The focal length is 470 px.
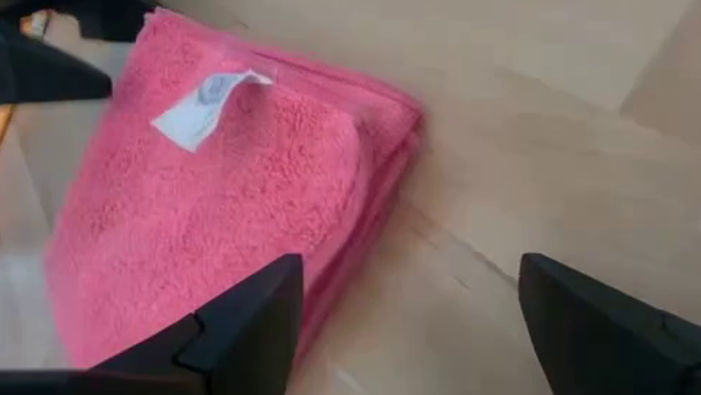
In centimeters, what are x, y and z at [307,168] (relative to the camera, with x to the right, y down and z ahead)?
(-1.4, -0.9, 15.1)

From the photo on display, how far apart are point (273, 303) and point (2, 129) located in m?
0.414

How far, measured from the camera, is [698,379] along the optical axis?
55mm

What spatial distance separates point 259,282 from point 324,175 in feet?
0.202

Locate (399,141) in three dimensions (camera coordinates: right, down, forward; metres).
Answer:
(0.015, -0.017, 0.138)

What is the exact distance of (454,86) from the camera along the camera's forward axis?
0.137 metres

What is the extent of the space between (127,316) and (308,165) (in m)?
0.100

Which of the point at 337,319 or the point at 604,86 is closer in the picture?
the point at 604,86

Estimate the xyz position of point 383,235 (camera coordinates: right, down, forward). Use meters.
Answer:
(0.010, 0.011, 0.138)

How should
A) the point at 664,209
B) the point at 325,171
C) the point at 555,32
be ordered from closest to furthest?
the point at 664,209
the point at 555,32
the point at 325,171

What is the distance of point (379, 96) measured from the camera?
146 millimetres

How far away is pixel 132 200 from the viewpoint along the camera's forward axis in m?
0.203

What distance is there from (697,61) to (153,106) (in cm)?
19.2

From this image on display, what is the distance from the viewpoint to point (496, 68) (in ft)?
0.426

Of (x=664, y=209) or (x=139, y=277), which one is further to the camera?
(x=139, y=277)

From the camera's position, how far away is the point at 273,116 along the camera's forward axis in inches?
6.41

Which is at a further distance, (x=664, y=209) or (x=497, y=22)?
(x=497, y=22)

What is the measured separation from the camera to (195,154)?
18.5 centimetres

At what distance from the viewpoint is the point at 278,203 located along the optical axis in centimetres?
15.6

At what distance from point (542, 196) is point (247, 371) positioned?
0.078 m

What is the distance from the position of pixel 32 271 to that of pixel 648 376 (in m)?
0.314

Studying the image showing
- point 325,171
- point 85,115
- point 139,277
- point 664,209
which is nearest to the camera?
point 664,209

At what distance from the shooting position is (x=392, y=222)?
13.7 centimetres
